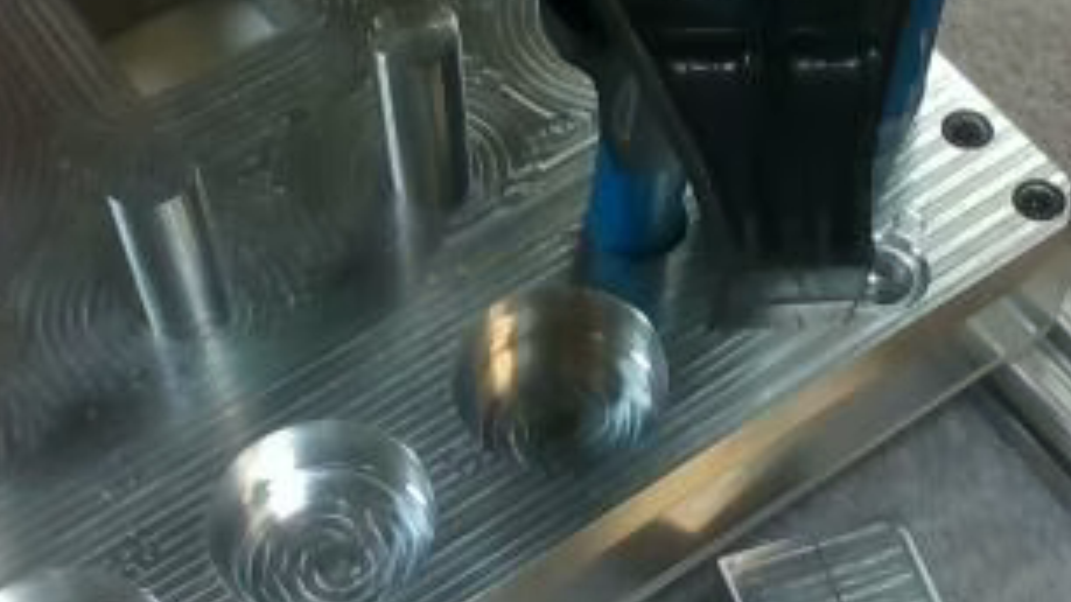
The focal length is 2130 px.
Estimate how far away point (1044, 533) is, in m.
0.451
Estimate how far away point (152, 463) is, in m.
0.388
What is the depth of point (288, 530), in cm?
38.3
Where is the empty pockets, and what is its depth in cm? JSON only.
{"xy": [334, 516], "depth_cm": 38.5}
